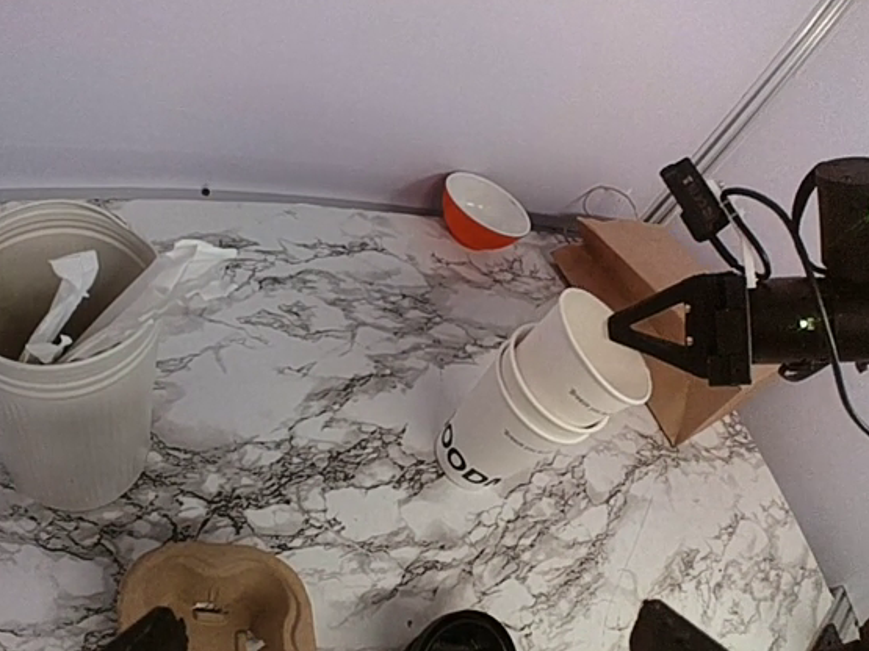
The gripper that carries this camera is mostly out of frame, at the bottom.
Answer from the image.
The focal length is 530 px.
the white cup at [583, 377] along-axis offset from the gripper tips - 21 cm
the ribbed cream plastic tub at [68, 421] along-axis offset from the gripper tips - 11 cm
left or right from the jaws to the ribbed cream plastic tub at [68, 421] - left
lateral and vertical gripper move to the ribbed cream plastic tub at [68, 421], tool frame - 15 cm to the left; 2 cm down
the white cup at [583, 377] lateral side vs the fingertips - right
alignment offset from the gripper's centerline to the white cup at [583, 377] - 10 cm to the right; 4 cm down
